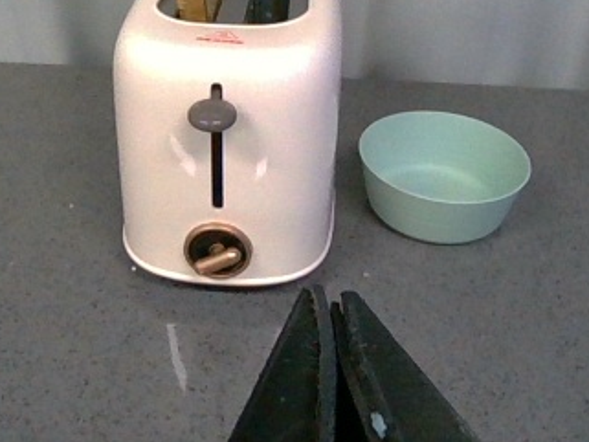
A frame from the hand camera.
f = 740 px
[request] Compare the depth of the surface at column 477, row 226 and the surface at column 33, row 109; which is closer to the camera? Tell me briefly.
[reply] The surface at column 477, row 226 is closest.
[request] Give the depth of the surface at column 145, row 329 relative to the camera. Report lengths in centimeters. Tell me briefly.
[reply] Somewhere near 43.3 centimetres.
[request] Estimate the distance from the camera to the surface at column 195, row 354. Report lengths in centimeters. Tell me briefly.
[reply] I'd estimate 41.9 centimetres.
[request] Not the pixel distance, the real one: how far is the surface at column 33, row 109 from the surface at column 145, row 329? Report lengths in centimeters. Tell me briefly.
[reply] ~31.4 centimetres
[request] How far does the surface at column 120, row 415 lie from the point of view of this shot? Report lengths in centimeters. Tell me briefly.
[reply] The depth is 38.2 centimetres.
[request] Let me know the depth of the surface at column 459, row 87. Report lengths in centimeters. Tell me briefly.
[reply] About 73.2 centimetres.
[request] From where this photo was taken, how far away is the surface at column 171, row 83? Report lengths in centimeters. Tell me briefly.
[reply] It's about 36.9 centimetres away.
